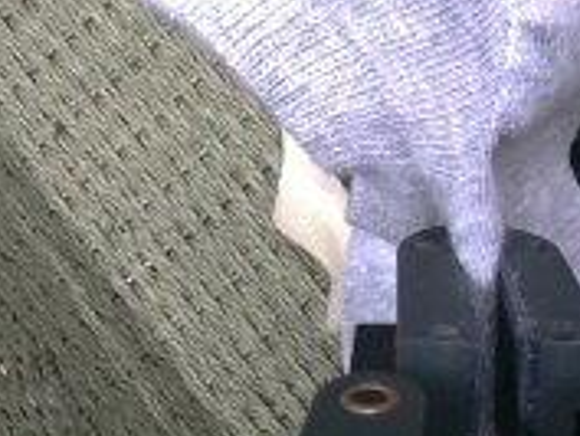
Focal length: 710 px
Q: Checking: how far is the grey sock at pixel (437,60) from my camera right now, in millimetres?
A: ~89 mm.
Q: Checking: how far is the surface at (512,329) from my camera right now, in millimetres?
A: ~83 mm.
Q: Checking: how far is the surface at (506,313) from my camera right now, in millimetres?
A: ~87 mm.
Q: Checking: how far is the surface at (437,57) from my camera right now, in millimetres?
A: ~89 mm.
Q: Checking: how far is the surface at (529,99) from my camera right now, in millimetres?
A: ~91 mm.
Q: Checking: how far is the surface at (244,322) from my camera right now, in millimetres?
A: ~277 mm.
